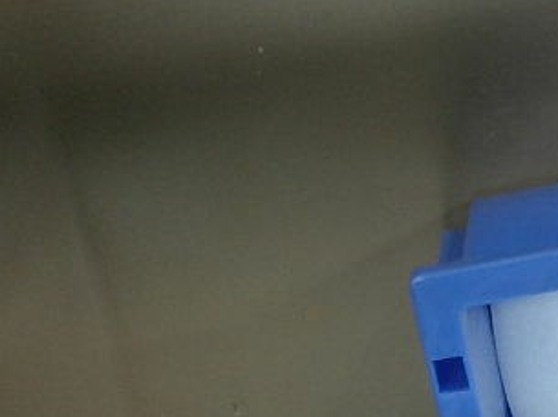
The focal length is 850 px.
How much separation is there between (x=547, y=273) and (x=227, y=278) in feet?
0.64

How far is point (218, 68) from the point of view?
1.185 feet

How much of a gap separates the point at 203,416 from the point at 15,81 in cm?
16.8

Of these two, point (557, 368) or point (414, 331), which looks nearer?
point (557, 368)

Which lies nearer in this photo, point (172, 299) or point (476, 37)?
point (476, 37)

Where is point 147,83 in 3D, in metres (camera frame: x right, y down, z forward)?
(-0.054, -0.052, 0.370)

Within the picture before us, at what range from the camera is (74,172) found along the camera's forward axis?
0.39 metres

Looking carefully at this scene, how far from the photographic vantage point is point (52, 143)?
0.39 meters

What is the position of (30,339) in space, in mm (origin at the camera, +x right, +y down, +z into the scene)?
(-114, 61, 408)

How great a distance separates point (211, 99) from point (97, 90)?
1.92 inches

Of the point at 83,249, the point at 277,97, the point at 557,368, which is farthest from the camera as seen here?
the point at 83,249

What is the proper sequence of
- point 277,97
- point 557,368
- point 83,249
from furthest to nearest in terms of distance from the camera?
1. point 83,249
2. point 277,97
3. point 557,368

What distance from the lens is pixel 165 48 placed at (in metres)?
0.36

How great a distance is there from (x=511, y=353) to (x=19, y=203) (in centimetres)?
22.4

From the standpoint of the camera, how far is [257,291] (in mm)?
378

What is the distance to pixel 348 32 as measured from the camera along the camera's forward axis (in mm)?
346

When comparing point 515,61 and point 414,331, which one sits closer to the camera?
point 515,61

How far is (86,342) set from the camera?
40.2 cm

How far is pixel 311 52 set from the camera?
1.151 ft

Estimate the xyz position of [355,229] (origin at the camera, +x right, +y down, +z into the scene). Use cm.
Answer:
(3.3, 0.9, 36.2)

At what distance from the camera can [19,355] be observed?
0.41m

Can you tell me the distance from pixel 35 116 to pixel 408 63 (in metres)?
0.16
